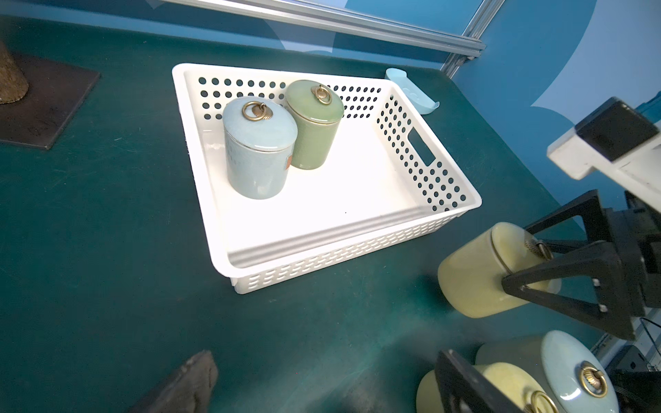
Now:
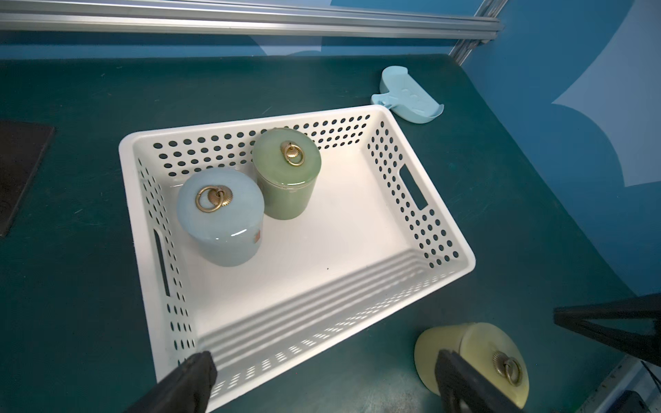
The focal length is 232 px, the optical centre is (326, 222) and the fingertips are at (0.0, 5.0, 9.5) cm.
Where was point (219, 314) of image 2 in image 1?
[247, 237]
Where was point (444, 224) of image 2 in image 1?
[451, 172]
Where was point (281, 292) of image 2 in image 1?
[303, 226]
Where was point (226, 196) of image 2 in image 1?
[267, 112]
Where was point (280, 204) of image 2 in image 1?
[305, 149]
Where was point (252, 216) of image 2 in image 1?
[288, 134]
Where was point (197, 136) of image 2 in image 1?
[237, 77]
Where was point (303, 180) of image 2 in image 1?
[330, 119]
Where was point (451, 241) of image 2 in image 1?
[459, 185]
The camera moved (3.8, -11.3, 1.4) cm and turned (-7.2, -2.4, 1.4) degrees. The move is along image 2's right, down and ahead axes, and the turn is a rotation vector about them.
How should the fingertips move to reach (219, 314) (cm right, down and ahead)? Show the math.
Match in image 1: (247, 237)
Lens distortion: small
With the camera's turn undone = (247, 237) rotated by (7.2, 2.4, -1.4) degrees = (258, 210)
Disparity in y = 210 - 314 = -104 px
Pixels from centre = 210 - 222 = -12 px
Depth = (focal length * move down - pixels from centre * move ahead) / disparity = (232 * (-11.3) - (-12) * 1.4) / (-104) = (-2621.6 - (-16.8)) / (-104) = -2604.8 / (-104) = 25.0 cm
Right of the camera ≈ -11.5 cm
Down from the camera ≈ 9.2 cm
Offset = (right, down, depth) - fingertips = (-11.5, 9.2, 25.0) - (0.0, 5.0, 9.5) = (-11.5, 4.2, 15.5) cm
Would the fingertips close on that exact spot? no
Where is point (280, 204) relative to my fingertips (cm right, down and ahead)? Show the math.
Match in image 1: (305, 149)
Lens distortion: small
With the camera's turn undone = (305, 149) rotated by (7.2, 2.4, -1.4) degrees = (312, 116)
Disparity in y = 116 - 204 = -88 px
Pixels from centre = 116 - 222 = -106 px
Depth = (focal length * move down - pixels from centre * move ahead) / disparity = (232 * (-11.3) - (-106) * 1.4) / (-88) = (-2621.6 - (-148.4)) / (-88) = -2473.2 / (-88) = 28.1 cm
Right of the camera ≈ -5.6 cm
Down from the camera ≈ -2.0 cm
Offset = (right, down, depth) - fingertips = (-5.6, -2.0, 28.1) - (0.0, 5.0, 9.5) = (-5.6, -7.0, 18.6) cm
Would the fingertips close on that exact spot? no
